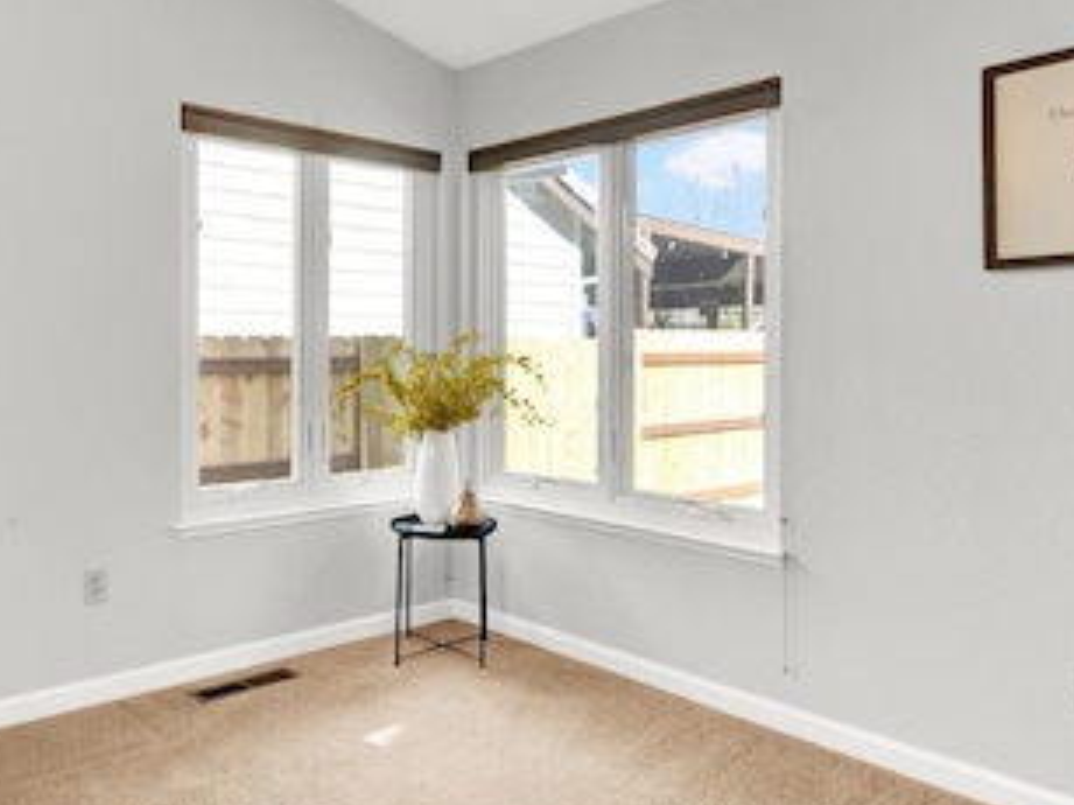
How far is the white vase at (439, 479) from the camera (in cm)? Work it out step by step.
Opposite edges: (437, 430), (437, 527)
Actual size ≈ 36.0 cm
Size in pixels = 527 - 430 = 97 px
Focal length ≈ 1010 px
Distance = focal length · actual size / size in pixels = 1010 · 36.0 / 97 = 374.8 cm
